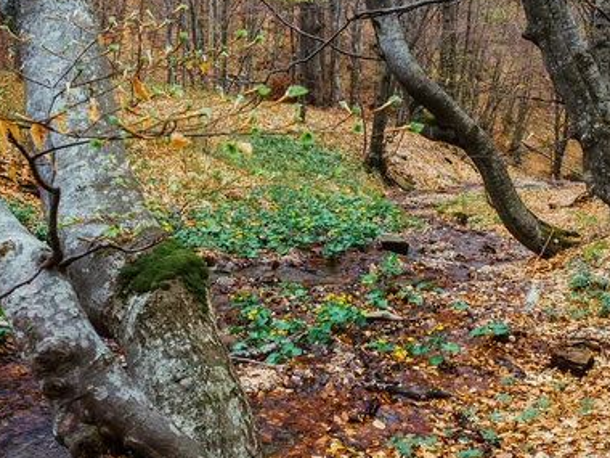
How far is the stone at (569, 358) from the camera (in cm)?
468.0
